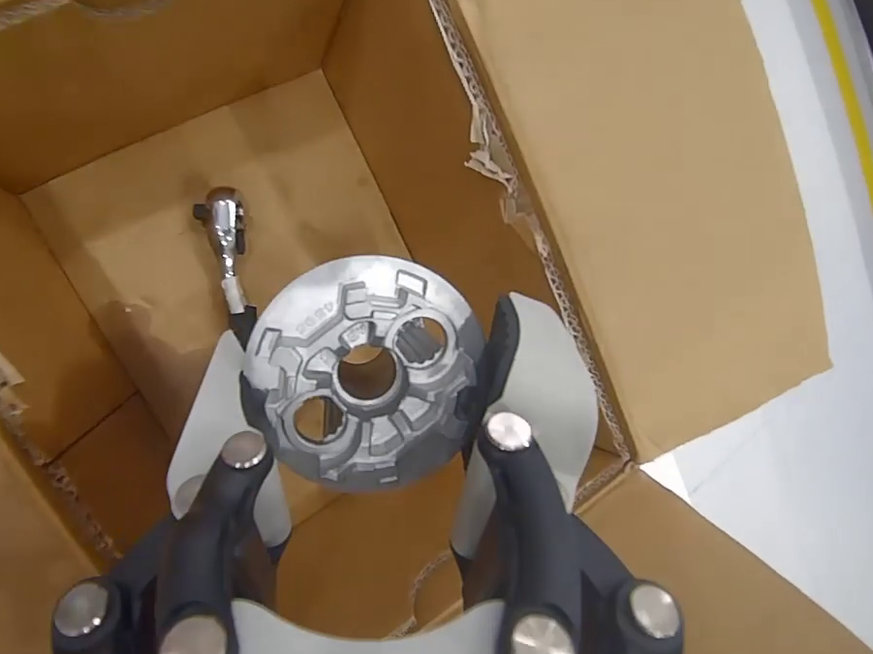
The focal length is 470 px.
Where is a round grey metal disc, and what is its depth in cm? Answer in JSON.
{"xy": [397, 433], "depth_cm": 10.6}
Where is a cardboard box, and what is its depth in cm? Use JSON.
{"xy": [57, 21], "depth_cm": 16.4}
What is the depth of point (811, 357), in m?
0.247
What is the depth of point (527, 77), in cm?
20.9
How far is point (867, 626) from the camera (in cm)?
171.2
